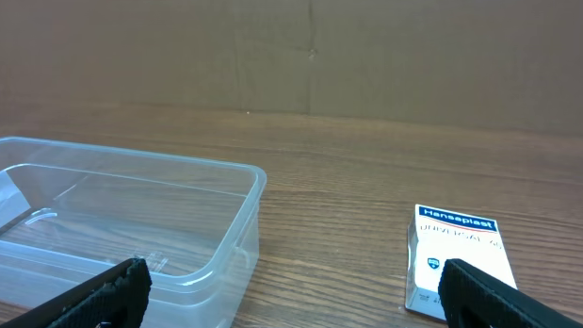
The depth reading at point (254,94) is 0.639 m.
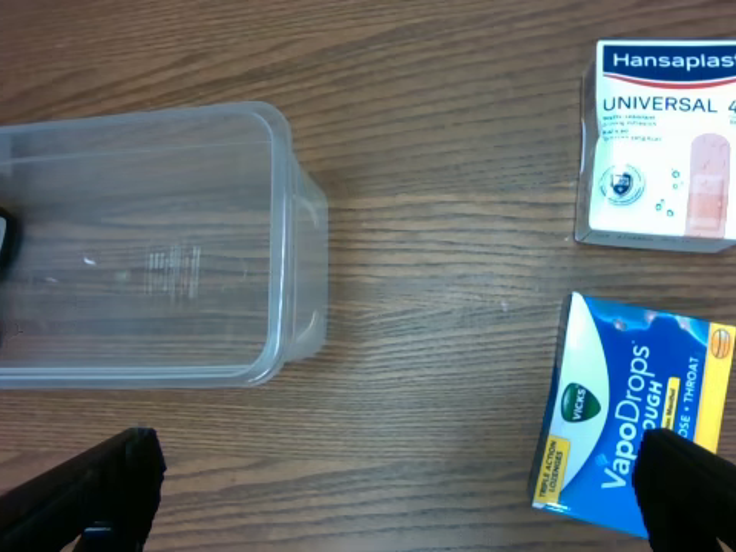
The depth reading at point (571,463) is 0.245 m.
